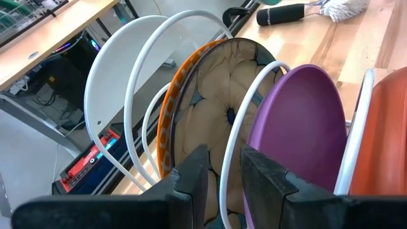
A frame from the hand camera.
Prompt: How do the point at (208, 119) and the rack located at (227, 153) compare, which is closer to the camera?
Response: rack located at (227, 153)

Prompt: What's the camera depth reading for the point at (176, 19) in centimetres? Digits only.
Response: 17.1

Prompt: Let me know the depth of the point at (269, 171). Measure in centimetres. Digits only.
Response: 7.3

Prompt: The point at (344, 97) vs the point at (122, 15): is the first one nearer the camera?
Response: Yes.

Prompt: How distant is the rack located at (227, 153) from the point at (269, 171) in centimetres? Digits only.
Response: 7.9

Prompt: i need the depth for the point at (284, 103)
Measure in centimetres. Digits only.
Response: 19.8

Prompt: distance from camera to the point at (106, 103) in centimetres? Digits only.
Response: 19.6

